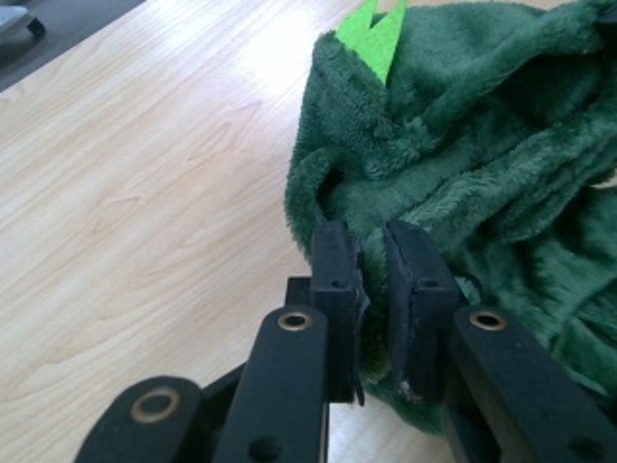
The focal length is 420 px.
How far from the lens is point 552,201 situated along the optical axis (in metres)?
0.143

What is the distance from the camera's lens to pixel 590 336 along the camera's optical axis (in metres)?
0.142

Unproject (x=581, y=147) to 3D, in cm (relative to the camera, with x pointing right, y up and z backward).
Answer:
(8.6, 2.7, -12.9)

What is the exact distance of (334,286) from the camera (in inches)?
3.11

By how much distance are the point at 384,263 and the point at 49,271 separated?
0.218 m

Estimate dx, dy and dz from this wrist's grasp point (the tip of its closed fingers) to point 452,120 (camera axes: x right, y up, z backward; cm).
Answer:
(3.0, 4.1, -1.1)

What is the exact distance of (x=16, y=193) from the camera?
0.276 meters

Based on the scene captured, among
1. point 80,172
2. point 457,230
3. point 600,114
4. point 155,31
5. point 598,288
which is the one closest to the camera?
point 457,230

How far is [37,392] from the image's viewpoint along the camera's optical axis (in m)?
0.202

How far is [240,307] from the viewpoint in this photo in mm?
206

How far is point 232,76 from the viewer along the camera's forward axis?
0.980 ft

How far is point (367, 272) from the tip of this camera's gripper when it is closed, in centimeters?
1.9

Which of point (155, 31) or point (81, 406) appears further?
point (155, 31)

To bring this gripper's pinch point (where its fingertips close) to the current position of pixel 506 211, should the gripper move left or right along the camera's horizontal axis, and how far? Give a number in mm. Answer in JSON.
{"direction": "right", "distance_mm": 52}

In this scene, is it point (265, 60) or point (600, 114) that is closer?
point (600, 114)

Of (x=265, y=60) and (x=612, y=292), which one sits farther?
(x=265, y=60)

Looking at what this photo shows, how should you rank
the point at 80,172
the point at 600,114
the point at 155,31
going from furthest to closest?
the point at 155,31, the point at 80,172, the point at 600,114

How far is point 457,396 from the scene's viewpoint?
7.2 cm

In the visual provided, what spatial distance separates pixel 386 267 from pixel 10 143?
320mm

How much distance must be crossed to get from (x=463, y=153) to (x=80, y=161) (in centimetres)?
25.6

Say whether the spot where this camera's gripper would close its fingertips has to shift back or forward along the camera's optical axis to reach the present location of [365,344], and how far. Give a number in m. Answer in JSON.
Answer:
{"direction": "back", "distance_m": 0.022}

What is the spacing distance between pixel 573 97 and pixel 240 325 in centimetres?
16.3

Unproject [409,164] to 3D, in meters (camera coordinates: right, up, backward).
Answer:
(0.027, 0.018, -0.112)

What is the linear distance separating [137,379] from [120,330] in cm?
2.8

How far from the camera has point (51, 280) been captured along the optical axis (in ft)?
0.770

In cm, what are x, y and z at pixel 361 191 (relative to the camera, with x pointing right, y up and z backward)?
(1.3, 1.0, -10.6)
